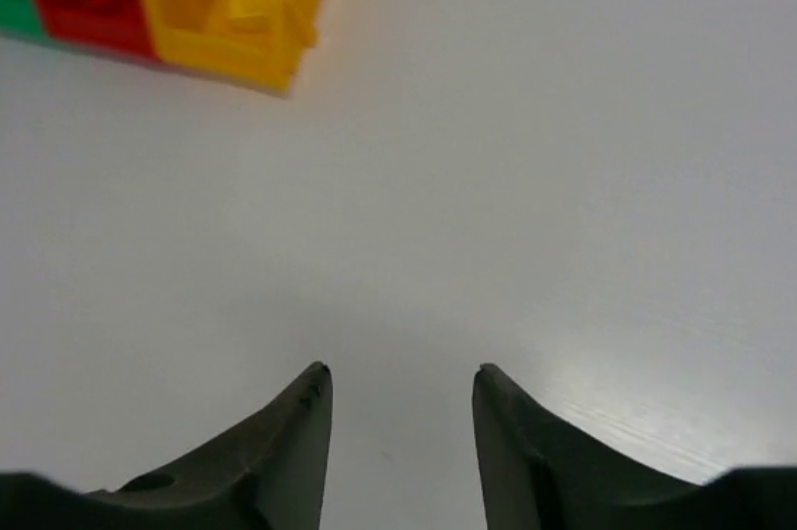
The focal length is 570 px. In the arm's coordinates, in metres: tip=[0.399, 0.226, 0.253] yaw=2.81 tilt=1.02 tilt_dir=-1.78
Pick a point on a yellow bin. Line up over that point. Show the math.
Yellow bin: pixel (231, 2)
Going straight down, the gripper lands at: (476, 380)
Gap right in the picture ≈ -0.195 m
Gap up in the picture ≈ 0.314 m
Picture right, in the arm's axes = (cos(yaw), sin(yaw)) = (cos(2.81), sin(2.81)) = (-0.946, 0.326)
Picture up, in the arm's axes = (-sin(yaw), cos(yaw)) = (-0.326, -0.946)
Move = gap right × picture right + gap up × picture up = -0.195 × (-0.946, 0.326) + 0.314 × (-0.326, -0.946) = (0.082, -0.361) m
Target = tip + move = (0.399, 0.226) + (0.082, -0.361) = (0.481, -0.135) m
Length of the move = √(0.082² + (-0.361)²) = 0.370 m
Lined up before moving (within 0.02 m)? 0.370 ≥ 0.02, so no
